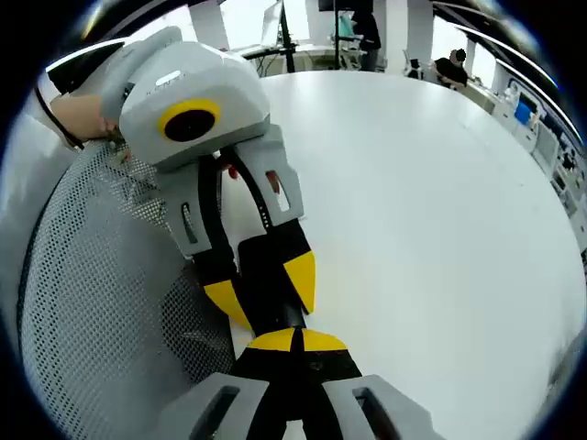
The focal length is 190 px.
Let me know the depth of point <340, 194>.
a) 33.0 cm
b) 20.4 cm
b
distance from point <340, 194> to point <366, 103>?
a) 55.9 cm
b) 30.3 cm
b
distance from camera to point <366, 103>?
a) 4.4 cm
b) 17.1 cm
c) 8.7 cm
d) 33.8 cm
d
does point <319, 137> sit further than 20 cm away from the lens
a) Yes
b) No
a
